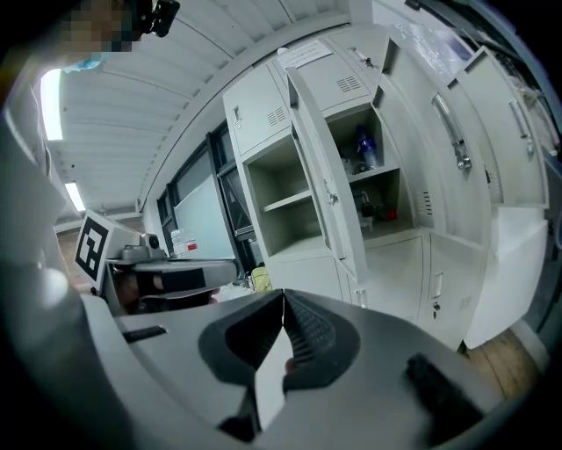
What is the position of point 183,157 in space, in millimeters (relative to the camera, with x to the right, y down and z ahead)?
(-1834, -1236, 2002)

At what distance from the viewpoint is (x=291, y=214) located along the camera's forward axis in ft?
2.911

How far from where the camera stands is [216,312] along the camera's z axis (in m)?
0.061

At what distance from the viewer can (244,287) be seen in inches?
63.40

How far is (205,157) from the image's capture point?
1.931 m

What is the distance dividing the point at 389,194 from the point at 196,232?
2717 millimetres

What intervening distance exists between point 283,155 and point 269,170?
0.560 feet

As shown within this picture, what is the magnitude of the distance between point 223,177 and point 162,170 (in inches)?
67.44

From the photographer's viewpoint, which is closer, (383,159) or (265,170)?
(383,159)

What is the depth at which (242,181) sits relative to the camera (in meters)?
0.559

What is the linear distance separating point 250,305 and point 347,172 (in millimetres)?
631

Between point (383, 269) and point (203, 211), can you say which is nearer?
point (383, 269)

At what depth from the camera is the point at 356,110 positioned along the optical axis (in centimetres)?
33.4

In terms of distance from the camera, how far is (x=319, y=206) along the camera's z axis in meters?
0.434

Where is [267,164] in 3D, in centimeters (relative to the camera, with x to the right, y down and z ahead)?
(-7.6, -30.2, 64.5)

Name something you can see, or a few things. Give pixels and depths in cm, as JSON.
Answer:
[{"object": "bottle", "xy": [363, 148], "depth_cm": 50.9}]

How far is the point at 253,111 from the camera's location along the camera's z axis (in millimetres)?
481

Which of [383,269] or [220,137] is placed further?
[220,137]
